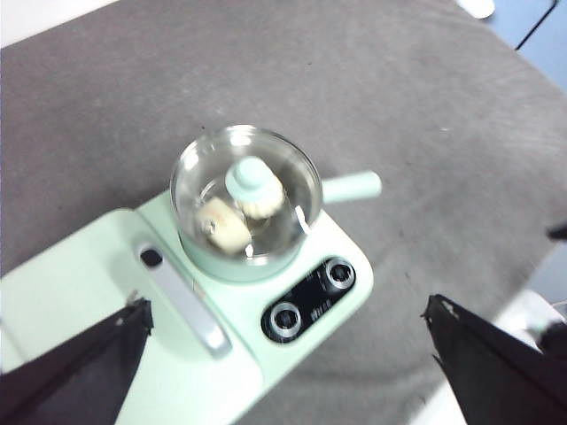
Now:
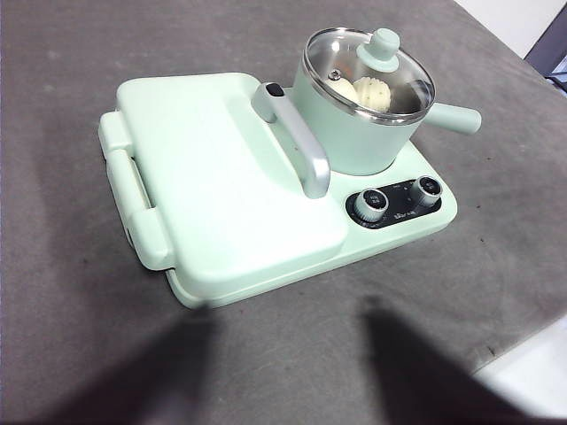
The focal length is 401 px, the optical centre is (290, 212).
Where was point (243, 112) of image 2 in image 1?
[130, 272]
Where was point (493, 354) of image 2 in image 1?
[423, 402]
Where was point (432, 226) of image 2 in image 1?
[352, 306]
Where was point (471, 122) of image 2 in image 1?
[370, 188]
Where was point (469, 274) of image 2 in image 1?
[397, 321]
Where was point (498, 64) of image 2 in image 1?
[413, 11]
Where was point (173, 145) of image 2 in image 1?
hidden
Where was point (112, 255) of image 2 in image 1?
out of view
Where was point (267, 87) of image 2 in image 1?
[143, 255]
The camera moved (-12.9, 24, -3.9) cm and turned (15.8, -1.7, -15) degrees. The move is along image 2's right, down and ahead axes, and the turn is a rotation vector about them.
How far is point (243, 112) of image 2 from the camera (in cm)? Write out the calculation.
In image 1: (130, 272)
Lens distortion: small
Corrected for the turn = (130, 272) rotated by (-15.8, 1.7, 15) degrees = (108, 344)
Disparity in y = 344 - 112 = 232 px
Pixels from centre = 344 - 212 = 132 px
Depth = (focal length * move down - pixels from centre * move ahead) / disparity = (401 * 24 - 132 * (-3.9)) / 232 = (9624 - (-514.8)) / 232 = 10138.8 / 232 = 43.7 cm
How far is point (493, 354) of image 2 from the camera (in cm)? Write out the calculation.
In image 1: (423, 402)
Lens distortion: small
Corrected for the turn = (423, 402) rotated by (-15.8, 1.7, 15) degrees = (384, 604)
Disparity in y = 604 - 354 = 250 px
Pixels from centre = 604 - 212 = 392 px
Depth = (focal length * move down - pixels from centre * move ahead) / disparity = (401 * 24 - 392 * (-3.9)) / 250 = (9624 - (-1528.8)) / 250 = 11152.8 / 250 = 44.6 cm
